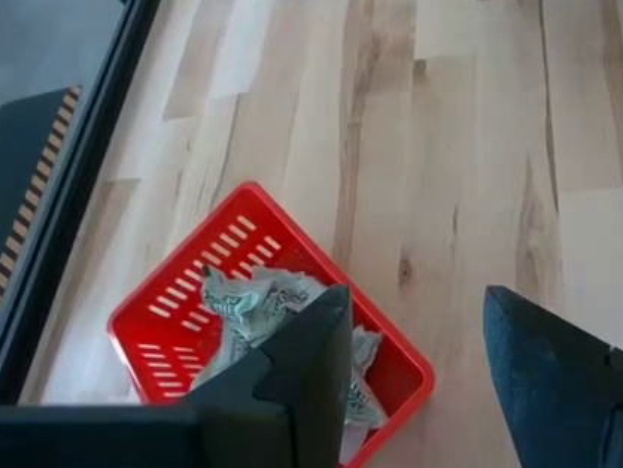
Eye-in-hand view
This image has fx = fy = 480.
Query: Is it a move to the right to line the TCP up with the basket at column 178, row 300? Reply YES or NO.
Result: NO
Query: How much does the wrist need to advance for the fingertips to be even with the basket at column 178, row 300? Answer in a sentence.
Result: Along the gripper's pointing direction, the basket at column 178, row 300 lies ahead of the fingertips by 5.8 inches.
